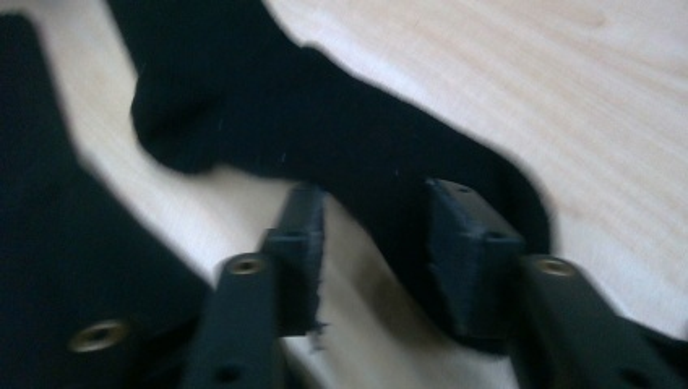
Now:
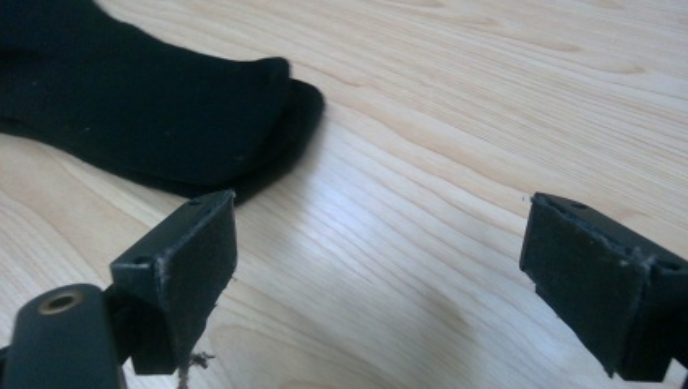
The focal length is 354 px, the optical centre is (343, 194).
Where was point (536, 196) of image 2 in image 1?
on the gripper
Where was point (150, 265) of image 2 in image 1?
on the gripper
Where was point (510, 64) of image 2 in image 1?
out of view
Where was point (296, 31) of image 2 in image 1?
[490, 96]
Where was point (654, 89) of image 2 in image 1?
out of view
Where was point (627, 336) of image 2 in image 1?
on the gripper
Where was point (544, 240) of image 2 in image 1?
on the gripper
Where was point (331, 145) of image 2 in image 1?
hidden
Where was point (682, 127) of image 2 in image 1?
out of view
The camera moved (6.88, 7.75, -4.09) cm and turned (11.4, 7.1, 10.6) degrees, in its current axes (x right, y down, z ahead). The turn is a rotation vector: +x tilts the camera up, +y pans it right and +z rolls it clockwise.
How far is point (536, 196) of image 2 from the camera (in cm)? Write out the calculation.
In image 1: it moves with the camera, so can't triangulate
Depth ≈ 9.0 cm
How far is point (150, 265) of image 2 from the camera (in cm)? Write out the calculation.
In image 1: it moves with the camera, so can't triangulate
Depth ≈ 6.2 cm
